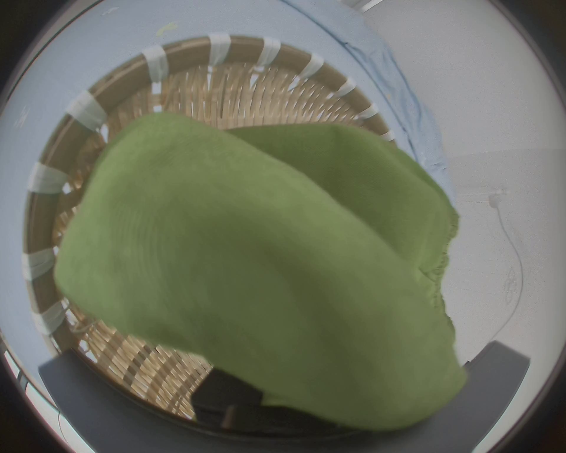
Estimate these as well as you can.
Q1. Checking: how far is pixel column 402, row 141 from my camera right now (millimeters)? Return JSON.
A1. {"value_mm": 307}

